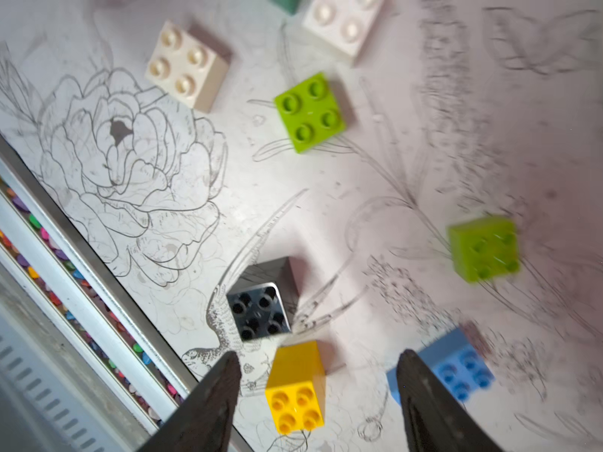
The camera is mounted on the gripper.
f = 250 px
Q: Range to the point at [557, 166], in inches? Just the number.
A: 6
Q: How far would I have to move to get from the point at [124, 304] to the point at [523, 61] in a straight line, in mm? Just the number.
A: 313
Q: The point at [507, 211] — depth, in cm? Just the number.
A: 16
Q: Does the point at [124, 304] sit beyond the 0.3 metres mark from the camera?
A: no
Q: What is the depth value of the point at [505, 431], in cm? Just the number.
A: 19
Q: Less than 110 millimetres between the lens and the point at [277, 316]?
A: no
